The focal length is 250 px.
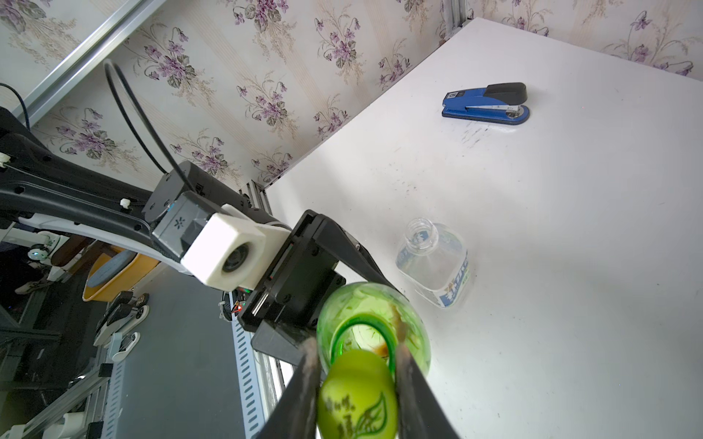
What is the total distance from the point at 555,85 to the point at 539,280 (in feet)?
1.151

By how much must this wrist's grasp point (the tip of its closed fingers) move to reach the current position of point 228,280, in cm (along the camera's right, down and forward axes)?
(-6.8, -2.0, 3.6)

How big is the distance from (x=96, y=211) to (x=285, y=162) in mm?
538

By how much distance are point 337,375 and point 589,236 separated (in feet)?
1.345

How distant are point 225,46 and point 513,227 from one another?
2.114 ft

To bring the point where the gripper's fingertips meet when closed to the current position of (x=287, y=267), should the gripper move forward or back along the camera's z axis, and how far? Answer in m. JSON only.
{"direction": "forward", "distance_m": 0.090}

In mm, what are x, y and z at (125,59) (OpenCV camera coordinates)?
(-438, -283, 470)

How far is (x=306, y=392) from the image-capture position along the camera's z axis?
7.1 centimetres

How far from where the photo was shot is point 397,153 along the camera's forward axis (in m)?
0.539

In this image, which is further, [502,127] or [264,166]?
[264,166]

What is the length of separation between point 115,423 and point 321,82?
875mm

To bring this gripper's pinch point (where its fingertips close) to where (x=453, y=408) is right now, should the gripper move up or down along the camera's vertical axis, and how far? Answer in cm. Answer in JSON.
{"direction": "down", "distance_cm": 17.2}

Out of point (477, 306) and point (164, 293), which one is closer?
point (477, 306)

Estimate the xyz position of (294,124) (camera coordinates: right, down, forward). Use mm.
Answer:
(-166, -246, 692)

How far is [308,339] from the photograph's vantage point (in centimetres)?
18.4

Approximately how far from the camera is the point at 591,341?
11.16 inches

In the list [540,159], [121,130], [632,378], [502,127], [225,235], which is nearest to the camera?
[225,235]

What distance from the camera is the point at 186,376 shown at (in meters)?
0.509

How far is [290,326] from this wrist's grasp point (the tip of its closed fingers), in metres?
0.110

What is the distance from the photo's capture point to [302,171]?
2.143 ft

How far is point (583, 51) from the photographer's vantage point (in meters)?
0.460

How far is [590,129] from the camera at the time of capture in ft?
1.280

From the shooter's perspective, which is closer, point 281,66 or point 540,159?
point 540,159

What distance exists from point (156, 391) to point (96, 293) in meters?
0.377

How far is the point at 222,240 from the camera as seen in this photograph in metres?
0.120

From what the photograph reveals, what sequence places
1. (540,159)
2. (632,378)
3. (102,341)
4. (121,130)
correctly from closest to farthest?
(632,378), (540,159), (121,130), (102,341)

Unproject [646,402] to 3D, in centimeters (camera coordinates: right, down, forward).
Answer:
(29.4, 17.4, 24.7)
